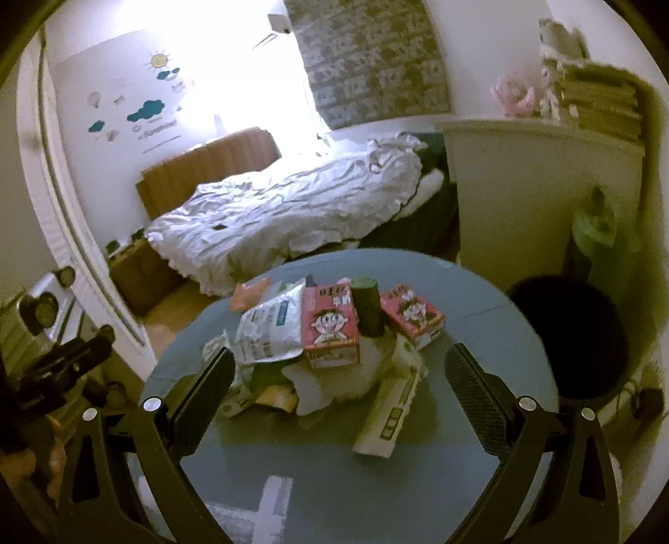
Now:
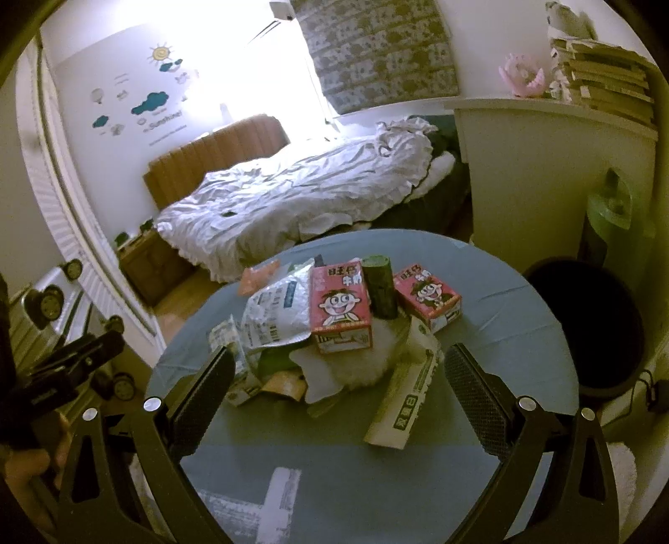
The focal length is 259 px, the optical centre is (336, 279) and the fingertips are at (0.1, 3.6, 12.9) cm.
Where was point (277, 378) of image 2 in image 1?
[269, 391]
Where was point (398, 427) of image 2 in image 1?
[384, 437]
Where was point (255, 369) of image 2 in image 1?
[248, 383]
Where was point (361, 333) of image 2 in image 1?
[349, 350]
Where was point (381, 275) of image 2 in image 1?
[368, 296]
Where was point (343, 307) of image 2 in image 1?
[332, 326]
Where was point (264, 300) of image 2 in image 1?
[258, 317]
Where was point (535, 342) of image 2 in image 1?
[516, 357]
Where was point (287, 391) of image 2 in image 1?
[279, 404]
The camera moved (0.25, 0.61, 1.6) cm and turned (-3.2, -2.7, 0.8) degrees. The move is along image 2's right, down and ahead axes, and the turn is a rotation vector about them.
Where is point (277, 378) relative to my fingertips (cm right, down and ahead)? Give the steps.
Same point in image 1: (269, 391)
Lens distortion: small
Corrected for the turn = (269, 391) rotated by (3.2, 2.7, -0.8) degrees = (285, 374)
Disparity in x = 285 − 277 = 8 px, too small to triangulate
Depth by eye ≈ 23.5 cm
Right of the camera ≈ -5.8 cm
Down from the camera ≈ 9.6 cm
Offset = (right, down, depth) − fingertips = (-5.8, 9.6, 23.5) − (0.1, 3.6, 12.9) = (-5.9, 6.0, 10.6) cm
Is that point where the fingertips would close? no
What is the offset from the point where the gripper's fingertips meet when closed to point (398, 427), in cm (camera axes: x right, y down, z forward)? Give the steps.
Same point in image 1: (384, 437)
Lens distortion: too large to triangulate
Depth by eye ≈ 17.0 cm
Right of the camera ≈ 4.7 cm
Down from the camera ≈ 11.3 cm
Offset = (right, down, depth) − fingertips = (4.7, 11.3, 17.0) − (0.1, 3.6, 12.9) = (4.6, 7.7, 4.1) cm
Is that point where the fingertips would close? no
